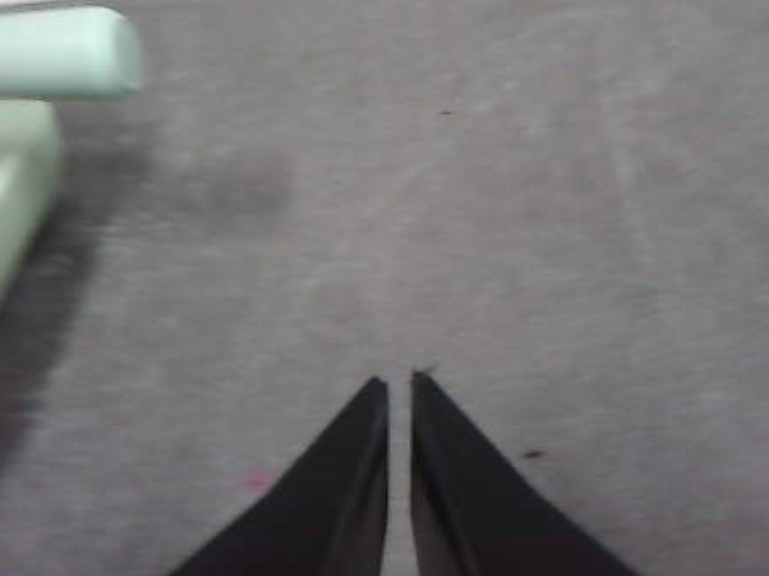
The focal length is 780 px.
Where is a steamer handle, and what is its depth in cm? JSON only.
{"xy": [12, 54], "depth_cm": 25.9}
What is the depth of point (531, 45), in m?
0.52
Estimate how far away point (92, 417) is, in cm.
27.5
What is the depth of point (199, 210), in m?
0.38
